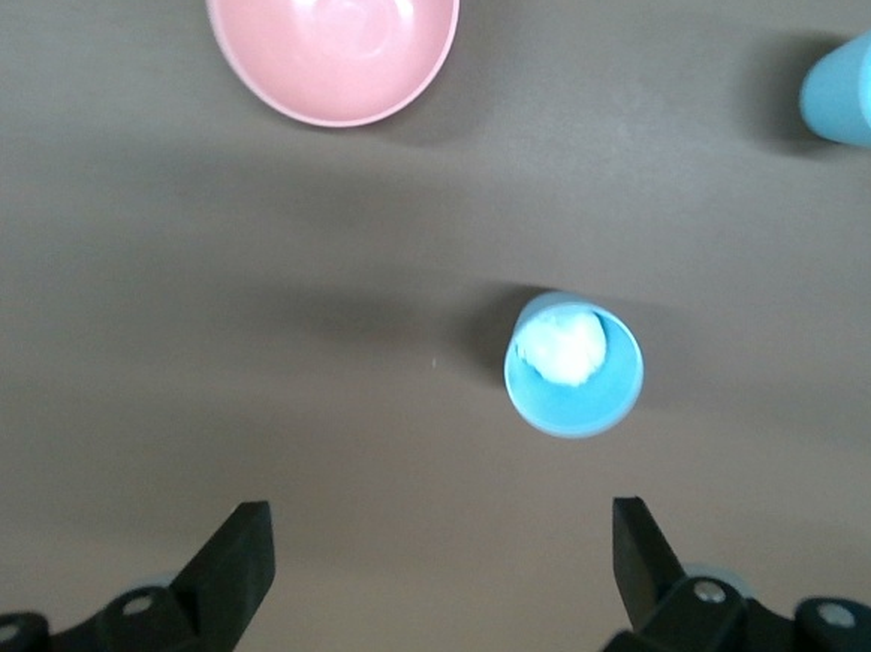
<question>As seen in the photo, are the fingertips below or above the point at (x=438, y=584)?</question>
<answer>Above.</answer>
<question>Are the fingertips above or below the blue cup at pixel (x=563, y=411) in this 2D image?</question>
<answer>Below.</answer>
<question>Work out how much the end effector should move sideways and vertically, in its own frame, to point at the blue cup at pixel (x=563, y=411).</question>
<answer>0.062 m to the right / 0.034 m down.</answer>
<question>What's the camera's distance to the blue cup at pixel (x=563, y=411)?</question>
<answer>0.356 m.</answer>
